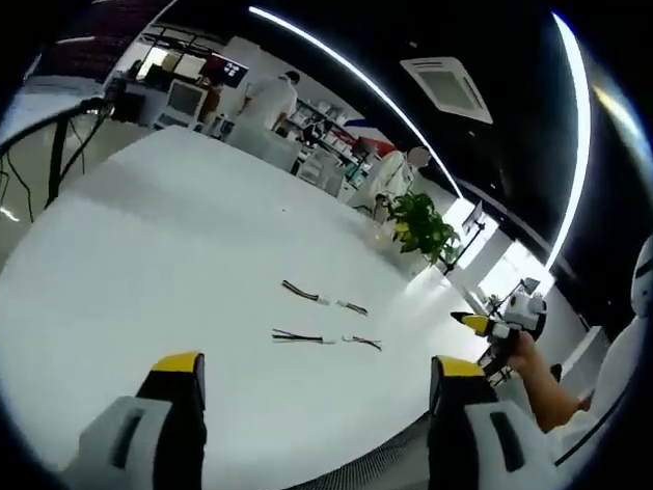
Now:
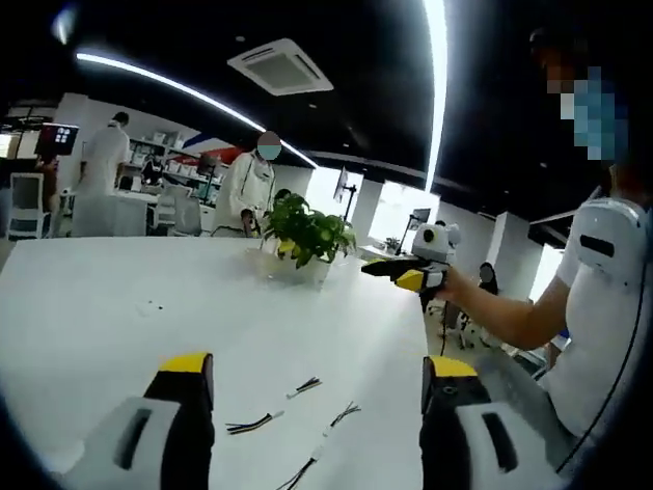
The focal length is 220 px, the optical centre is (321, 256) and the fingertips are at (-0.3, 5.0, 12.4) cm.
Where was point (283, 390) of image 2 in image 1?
[338, 297]
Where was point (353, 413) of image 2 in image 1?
[375, 348]
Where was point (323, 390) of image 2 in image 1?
[364, 320]
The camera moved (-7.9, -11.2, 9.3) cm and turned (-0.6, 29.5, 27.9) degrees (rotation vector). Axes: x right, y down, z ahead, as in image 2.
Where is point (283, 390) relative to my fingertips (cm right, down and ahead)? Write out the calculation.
In image 1: (338, 297)
Lens distortion: too large to triangulate
Estimated depth ~ 30.0 cm
Right of the camera ~ -5.9 cm
Down from the camera ~ 21.4 cm
Offset = (right, down, depth) - fingertips = (-5.9, 21.4, 30.0) - (-0.3, 5.0, 12.4) = (-5.6, 16.4, 17.6) cm
Between the fingers? no
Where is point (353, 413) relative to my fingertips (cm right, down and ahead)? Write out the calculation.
In image 1: (375, 348)
Lens distortion: too large to triangulate
Estimated depth ~ 28.2 cm
Right of the camera ~ 5.2 cm
Down from the camera ~ 25.0 cm
Offset = (right, down, depth) - fingertips = (5.2, 25.0, 28.2) - (-0.3, 5.0, 12.4) = (5.5, 20.0, 15.8) cm
Between the fingers? no
